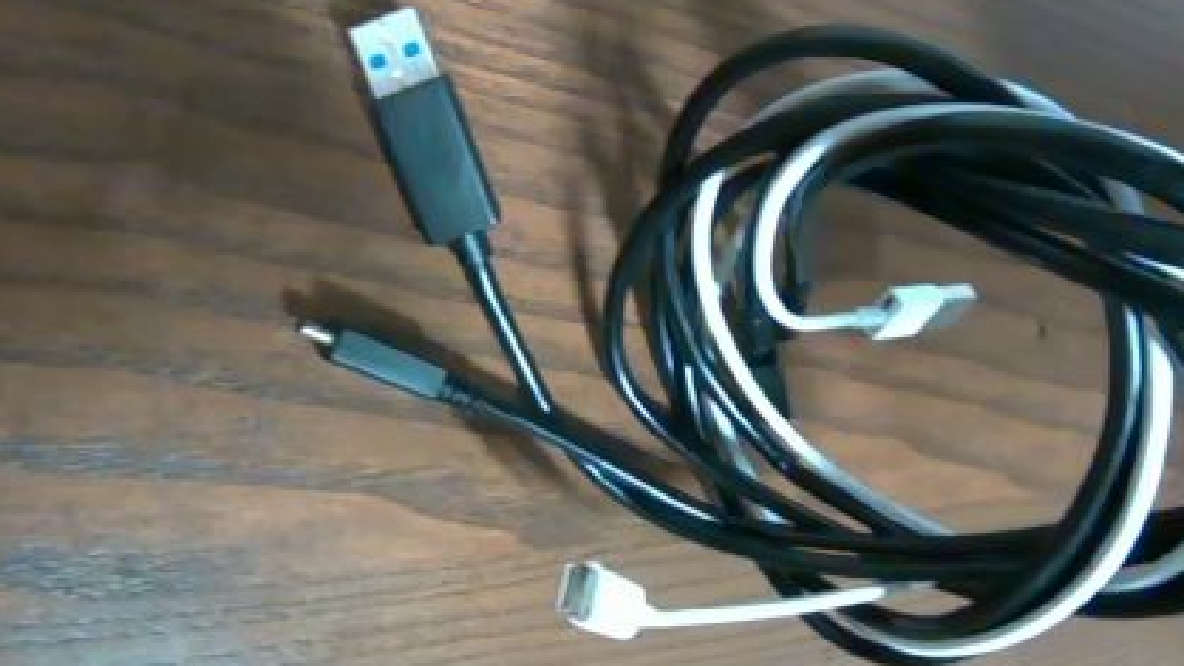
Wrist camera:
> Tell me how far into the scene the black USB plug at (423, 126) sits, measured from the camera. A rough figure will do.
Its depth is about 16 cm.
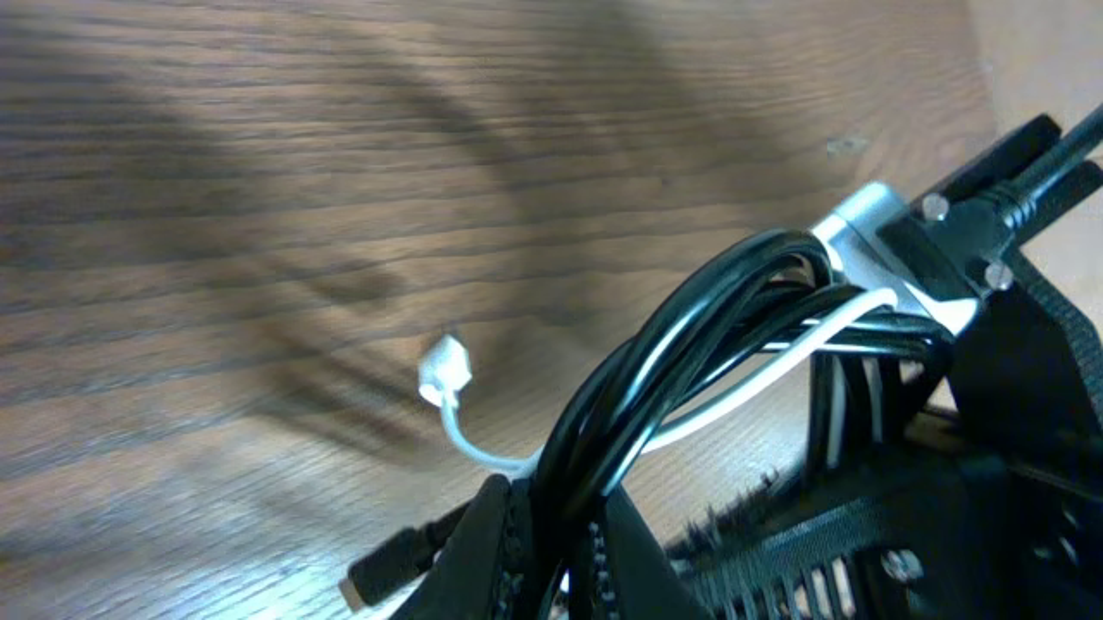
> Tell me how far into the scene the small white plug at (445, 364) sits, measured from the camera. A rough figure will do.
Its depth is about 20 cm.
